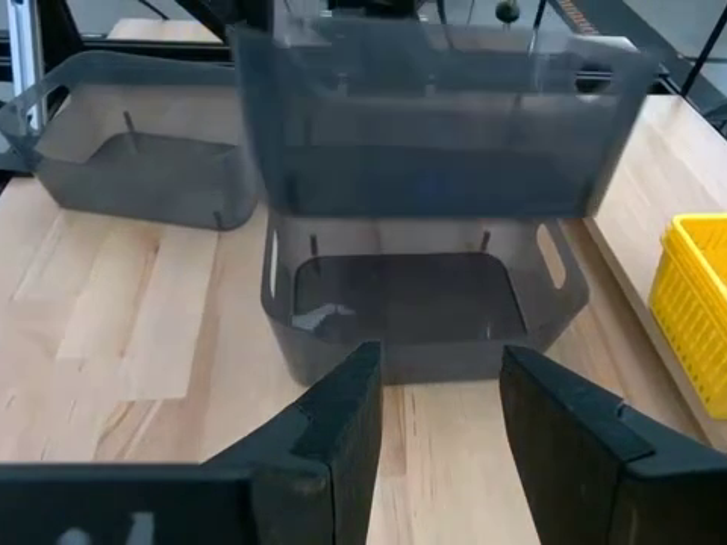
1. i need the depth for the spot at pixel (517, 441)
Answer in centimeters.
Close to 9.3 cm.
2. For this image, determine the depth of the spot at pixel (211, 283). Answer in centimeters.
I'd say 39.4 cm.
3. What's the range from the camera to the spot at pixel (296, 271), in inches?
Estimated at 15.9 in.
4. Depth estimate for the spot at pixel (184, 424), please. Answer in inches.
I'd estimate 12.4 in.
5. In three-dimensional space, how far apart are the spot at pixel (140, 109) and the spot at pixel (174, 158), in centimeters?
That's roughly 10.4 cm.
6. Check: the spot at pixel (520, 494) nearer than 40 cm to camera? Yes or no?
Yes.
